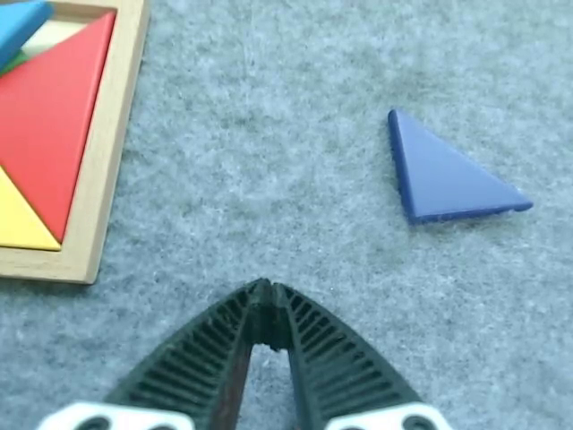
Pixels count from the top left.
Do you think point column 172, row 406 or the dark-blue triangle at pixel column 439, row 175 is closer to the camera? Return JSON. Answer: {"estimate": "point column 172, row 406"}
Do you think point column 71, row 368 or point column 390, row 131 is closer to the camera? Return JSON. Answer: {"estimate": "point column 71, row 368"}
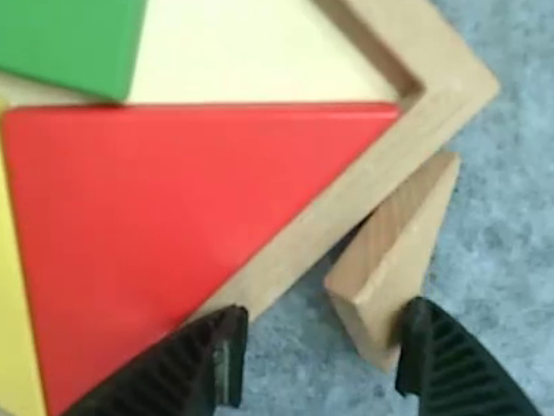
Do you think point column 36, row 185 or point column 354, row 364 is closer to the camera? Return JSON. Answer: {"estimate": "point column 36, row 185"}
